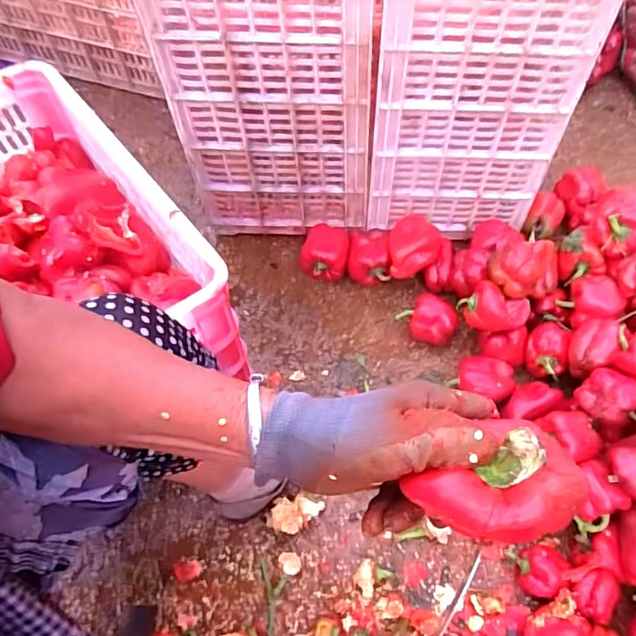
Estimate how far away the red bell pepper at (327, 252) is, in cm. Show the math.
Opposite edges: (324, 223), (324, 280)
Physical span ≈ 10.6 cm
Span in the image = 280 - 223 = 57 px
Focal length ≈ 520 px
Distance = focal length · physical span / span in the image = 520 · 10.6 / 57 = 96.7 cm
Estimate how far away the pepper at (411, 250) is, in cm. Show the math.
Opposite edges: (410, 213), (410, 278)
Physical span ≈ 11.2 cm
Span in the image = 278 - 213 = 65 px
Distance = focal length · physical span / span in the image = 520 · 11.2 / 65 = 89.6 cm
